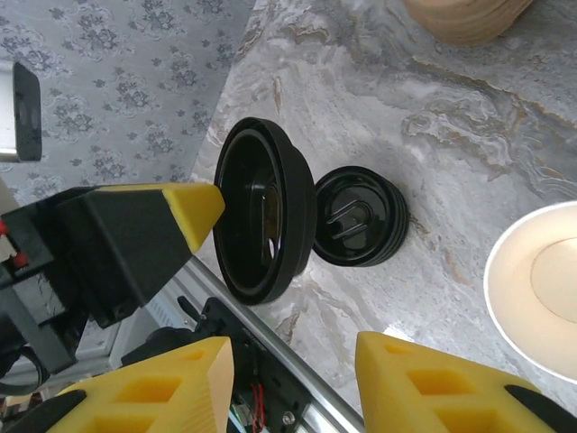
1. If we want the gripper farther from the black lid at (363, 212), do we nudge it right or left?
left
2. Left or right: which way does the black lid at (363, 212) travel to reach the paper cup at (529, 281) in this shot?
right
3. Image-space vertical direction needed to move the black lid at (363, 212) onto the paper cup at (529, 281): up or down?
down
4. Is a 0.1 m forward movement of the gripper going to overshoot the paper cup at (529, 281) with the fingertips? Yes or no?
no
